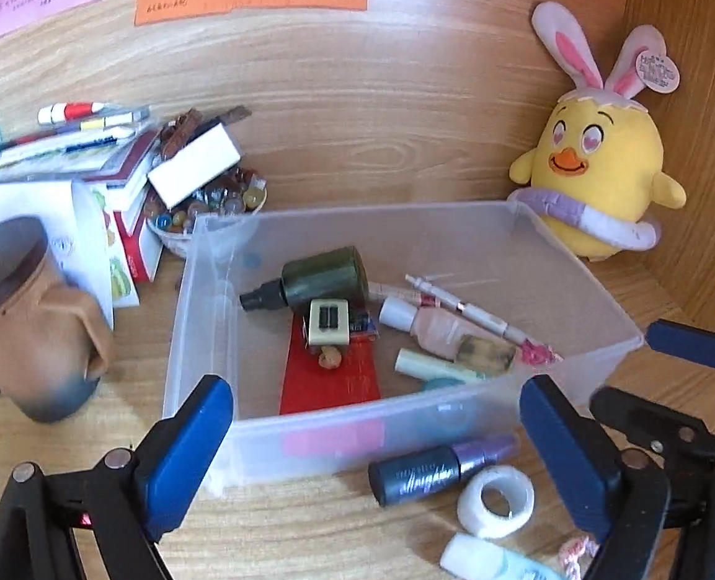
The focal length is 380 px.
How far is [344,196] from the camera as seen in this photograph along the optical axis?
40.0cm

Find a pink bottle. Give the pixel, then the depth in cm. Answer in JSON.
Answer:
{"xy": [433, 323], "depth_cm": 26.2}

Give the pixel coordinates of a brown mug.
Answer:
[23, 320]

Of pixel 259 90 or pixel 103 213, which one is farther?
pixel 259 90

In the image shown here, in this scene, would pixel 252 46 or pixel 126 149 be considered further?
pixel 252 46

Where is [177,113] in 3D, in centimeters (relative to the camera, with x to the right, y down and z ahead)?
(-17.1, -16.3, 30.0)

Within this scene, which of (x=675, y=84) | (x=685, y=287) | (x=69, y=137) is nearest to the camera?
(x=69, y=137)

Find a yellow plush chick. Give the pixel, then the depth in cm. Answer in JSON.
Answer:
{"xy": [593, 171], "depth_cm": 29.1}

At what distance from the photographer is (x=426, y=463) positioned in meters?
0.180

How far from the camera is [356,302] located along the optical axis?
0.857ft

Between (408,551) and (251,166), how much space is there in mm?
347

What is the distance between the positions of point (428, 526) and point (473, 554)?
0.032m

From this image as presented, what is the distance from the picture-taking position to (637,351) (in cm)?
26.9

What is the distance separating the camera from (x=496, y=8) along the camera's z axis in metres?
0.286

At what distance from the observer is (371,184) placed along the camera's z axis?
15.69 inches

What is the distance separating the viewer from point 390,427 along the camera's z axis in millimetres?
164

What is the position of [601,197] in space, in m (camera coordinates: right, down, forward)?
(0.223, -0.083, 0.289)

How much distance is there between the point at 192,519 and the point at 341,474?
91 millimetres

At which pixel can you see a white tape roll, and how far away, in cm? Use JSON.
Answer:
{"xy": [495, 499], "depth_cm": 18.5}

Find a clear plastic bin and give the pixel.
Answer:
(229, 308)

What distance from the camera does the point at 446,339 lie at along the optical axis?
0.257m

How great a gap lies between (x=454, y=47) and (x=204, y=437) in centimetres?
38.1

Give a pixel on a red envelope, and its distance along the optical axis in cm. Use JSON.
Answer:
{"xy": [331, 375], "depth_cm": 22.1}
